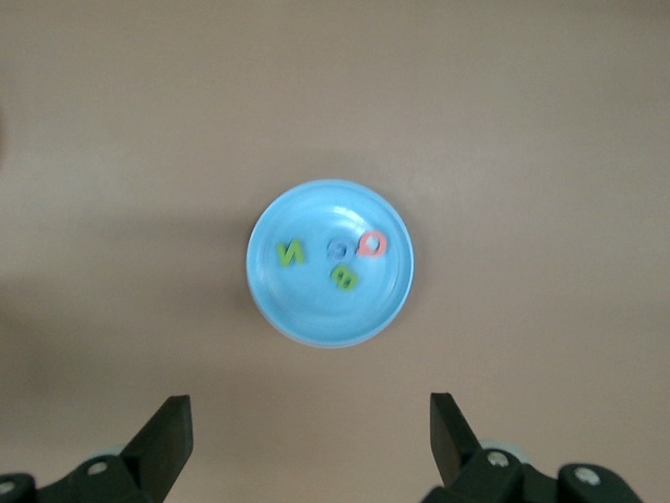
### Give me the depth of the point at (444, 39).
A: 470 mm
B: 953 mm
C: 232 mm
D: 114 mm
A

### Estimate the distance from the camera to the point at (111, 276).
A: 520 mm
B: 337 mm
A

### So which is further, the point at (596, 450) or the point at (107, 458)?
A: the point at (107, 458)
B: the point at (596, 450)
B

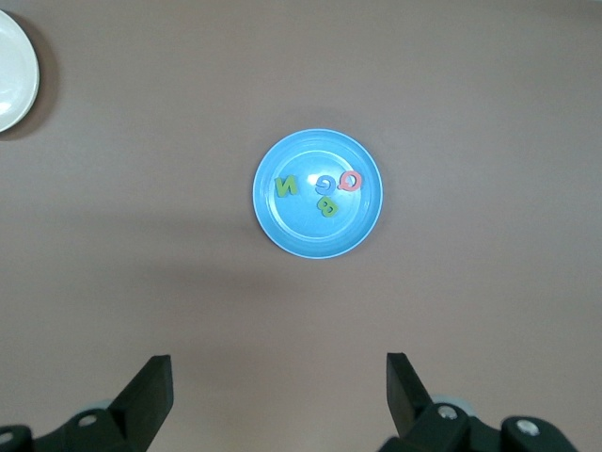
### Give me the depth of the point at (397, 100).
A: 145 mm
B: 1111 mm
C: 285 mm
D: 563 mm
D

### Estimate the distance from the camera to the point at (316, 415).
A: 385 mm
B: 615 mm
B

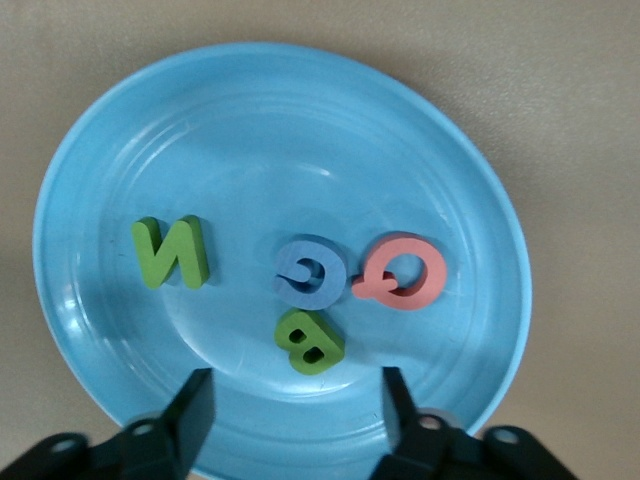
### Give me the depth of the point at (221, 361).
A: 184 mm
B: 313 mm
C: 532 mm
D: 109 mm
A

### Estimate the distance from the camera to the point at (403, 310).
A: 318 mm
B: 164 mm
B

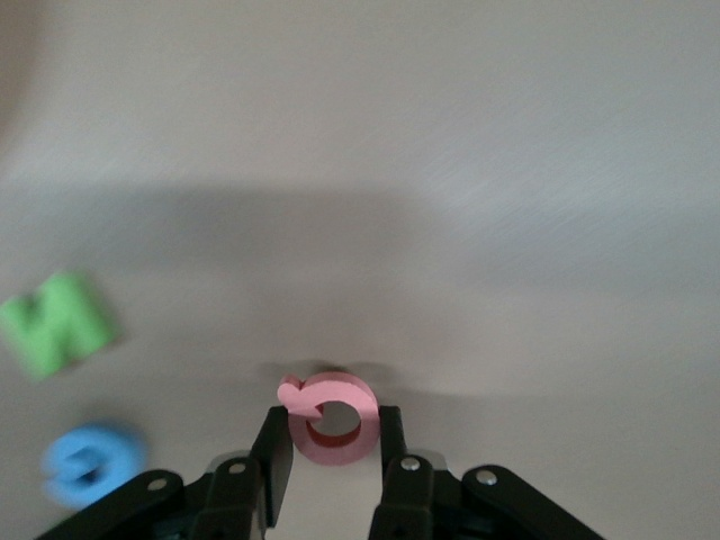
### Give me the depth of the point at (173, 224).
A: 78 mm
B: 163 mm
B

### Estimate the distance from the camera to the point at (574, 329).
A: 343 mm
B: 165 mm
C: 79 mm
B

